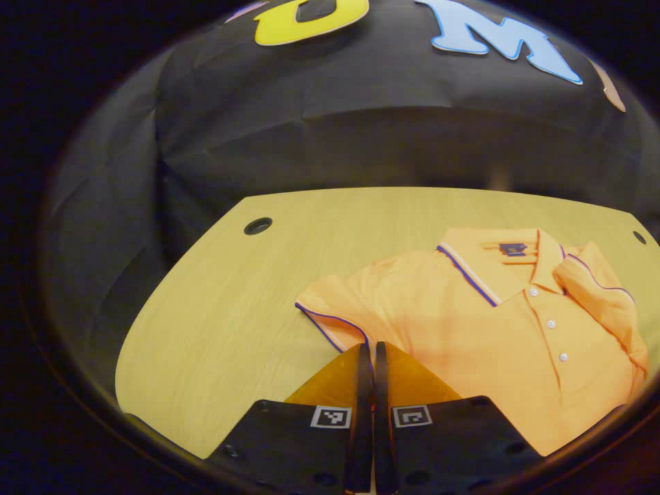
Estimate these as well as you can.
Depth to the collar at x=502, y=258, please. Report lengths in cm. -> approx. 20.7 centimeters
Which sits closer to the camera, the wooden table at x=221, y=324 or the orange polo shirt at x=480, y=330, in this frame? -> the orange polo shirt
Check whether the distance from the camera to the spot at pixel x=210, y=121 is below 20 centimeters. (Y/N) -> N
Compared to the spot at pixel x=231, y=383, how much farther from the lens is the spot at pixel x=317, y=130? Report lengths in cm. -> approx. 25.2 centimeters
in the picture how much farther away the spot at pixel x=480, y=177 is than the spot at pixel x=464, y=317
Report lengths in cm. -> approx. 19.0 centimeters
Depth estimate for the spot at pixel x=265, y=137, please. Report lengths in cm. -> approx. 45.9 centimeters
